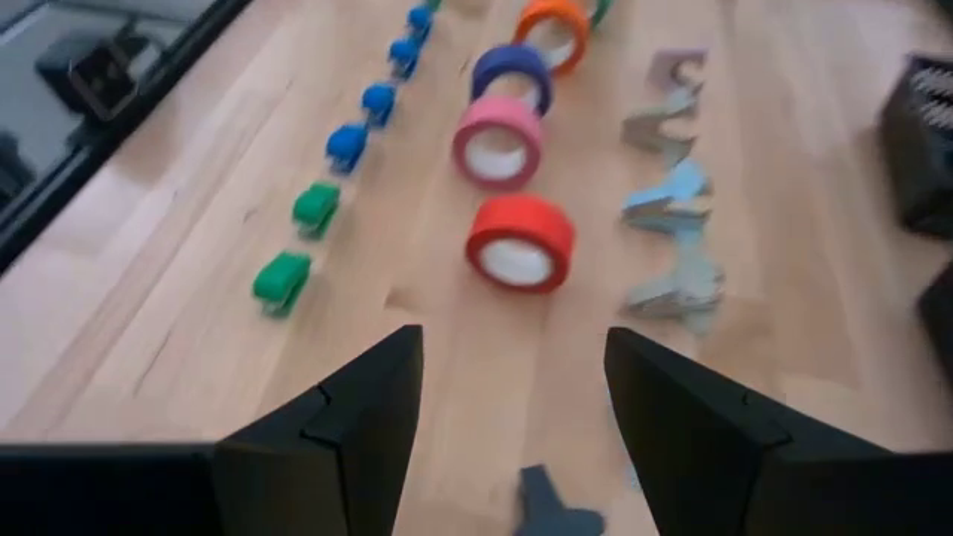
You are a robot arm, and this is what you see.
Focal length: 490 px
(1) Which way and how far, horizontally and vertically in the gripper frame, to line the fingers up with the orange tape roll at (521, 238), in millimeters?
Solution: 15 right and 20 down
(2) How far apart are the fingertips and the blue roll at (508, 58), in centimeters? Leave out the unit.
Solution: 28.3
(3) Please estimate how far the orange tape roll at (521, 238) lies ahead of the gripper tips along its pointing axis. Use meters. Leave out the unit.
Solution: 0.151
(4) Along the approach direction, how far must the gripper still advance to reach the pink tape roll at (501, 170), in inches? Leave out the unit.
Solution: 9.6
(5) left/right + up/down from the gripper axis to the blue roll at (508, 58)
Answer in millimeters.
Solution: 13 right and 74 up
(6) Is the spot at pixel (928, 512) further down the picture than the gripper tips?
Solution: yes
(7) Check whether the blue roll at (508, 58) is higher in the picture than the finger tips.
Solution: yes
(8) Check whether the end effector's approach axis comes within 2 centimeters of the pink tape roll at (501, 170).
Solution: yes
